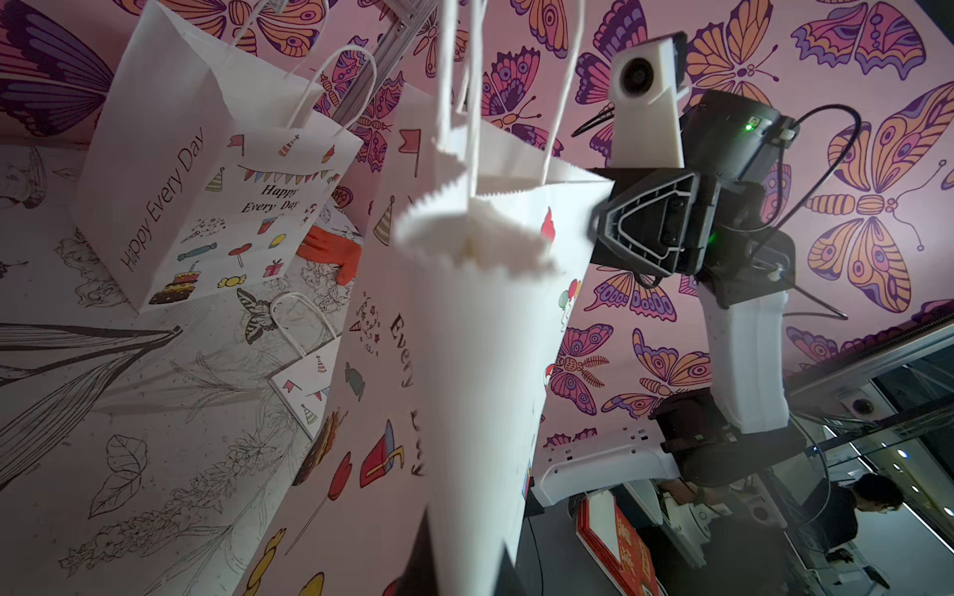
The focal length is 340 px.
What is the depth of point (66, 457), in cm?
29.1
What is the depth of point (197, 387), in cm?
39.0
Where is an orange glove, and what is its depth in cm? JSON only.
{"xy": [323, 247], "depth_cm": 67.4}
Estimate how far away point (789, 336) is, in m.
0.604
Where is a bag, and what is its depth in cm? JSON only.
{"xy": [216, 162], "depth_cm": 30.2}
